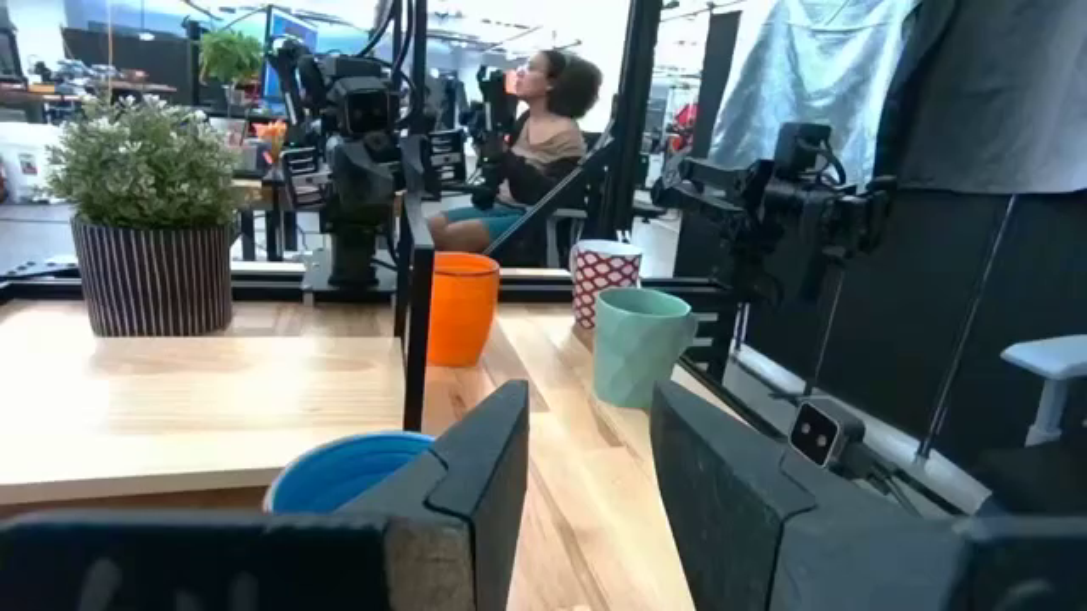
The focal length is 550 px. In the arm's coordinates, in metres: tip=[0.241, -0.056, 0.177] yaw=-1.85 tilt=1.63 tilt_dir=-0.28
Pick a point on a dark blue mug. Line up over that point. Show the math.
Dark blue mug: pixel (349, 467)
Going straight down, the gripper lands: below the picture
Error right in the picture: about -0.093 m
Error up in the picture: about 0.121 m
Picture right, in the arm's axes = (cos(yaw), sin(yaw)) = (cos(-1.85), sin(-1.85)) = (-0.276, -0.961)
Picture up, in the arm's axes = (-sin(yaw), cos(yaw)) = (0.961, -0.276)
Move = error right * picture right + error up * picture up = -0.093 * (-0.276, -0.961) + 0.121 * (0.961, -0.276) = (0.142, 0.056) m
Target = tip + move = (0.241, -0.056) + (0.142, 0.056) = (0.383, 0.000) m
Distance to move = sqrt(0.142^2 + 0.056^2) = 0.153 m
Lined up to begin with (within 0.02 m)? 0.153 >= 0.02, so no
